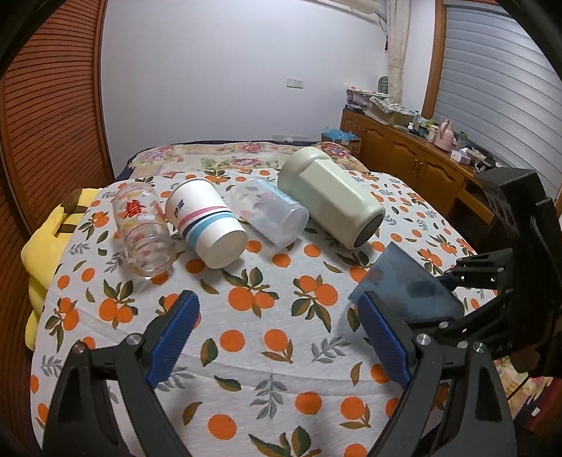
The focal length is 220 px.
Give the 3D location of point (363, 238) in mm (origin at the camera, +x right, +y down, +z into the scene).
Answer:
(102, 12, 262)

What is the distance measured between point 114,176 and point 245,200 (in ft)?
4.10

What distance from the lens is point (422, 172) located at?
132.2cm

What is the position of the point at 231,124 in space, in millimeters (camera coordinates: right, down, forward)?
(-484, -1013, 1953)

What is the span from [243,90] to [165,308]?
2112 mm

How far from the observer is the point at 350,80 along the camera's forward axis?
1915 mm

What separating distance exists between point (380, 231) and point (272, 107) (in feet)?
6.70

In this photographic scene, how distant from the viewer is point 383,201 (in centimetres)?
39.8

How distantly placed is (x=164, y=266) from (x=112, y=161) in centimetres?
233.6

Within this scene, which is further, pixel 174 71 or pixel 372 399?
pixel 174 71

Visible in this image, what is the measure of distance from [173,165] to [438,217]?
1099mm

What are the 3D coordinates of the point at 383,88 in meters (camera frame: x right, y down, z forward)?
(1.144, -1.568, 1.917)

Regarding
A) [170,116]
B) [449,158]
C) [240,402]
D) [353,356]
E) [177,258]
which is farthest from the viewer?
[170,116]

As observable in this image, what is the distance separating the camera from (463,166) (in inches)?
41.01

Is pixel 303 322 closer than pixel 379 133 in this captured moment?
Yes

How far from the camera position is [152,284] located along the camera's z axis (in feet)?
0.64

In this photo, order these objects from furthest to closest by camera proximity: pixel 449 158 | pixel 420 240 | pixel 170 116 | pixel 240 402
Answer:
pixel 170 116
pixel 449 158
pixel 420 240
pixel 240 402

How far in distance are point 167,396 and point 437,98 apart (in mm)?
2408

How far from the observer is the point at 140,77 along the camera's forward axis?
1.34 meters

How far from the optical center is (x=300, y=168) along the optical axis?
27.7 centimetres

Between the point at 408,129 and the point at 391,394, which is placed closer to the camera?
the point at 391,394

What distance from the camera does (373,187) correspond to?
439 millimetres

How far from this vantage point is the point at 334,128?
2262 millimetres
